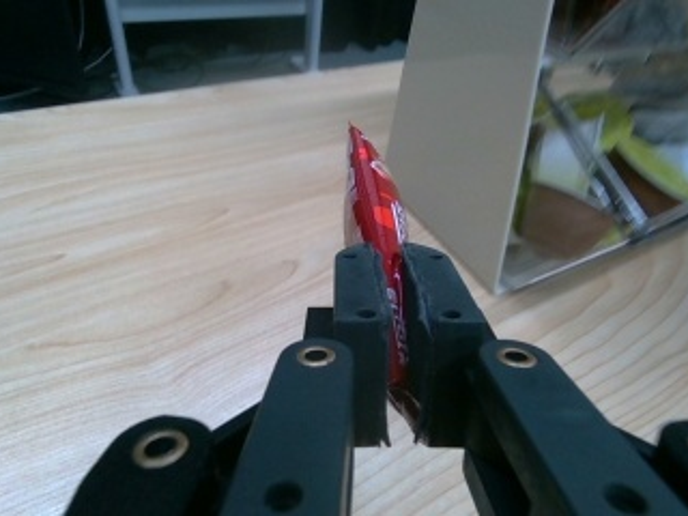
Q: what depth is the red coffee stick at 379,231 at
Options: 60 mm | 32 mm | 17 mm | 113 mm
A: 113 mm
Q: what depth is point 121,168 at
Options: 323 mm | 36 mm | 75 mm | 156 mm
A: 323 mm
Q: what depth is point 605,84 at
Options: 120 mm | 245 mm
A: 245 mm
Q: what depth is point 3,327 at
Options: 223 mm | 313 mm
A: 223 mm
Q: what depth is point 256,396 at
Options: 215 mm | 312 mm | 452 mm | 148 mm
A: 215 mm
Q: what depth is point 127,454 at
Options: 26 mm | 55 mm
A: 55 mm
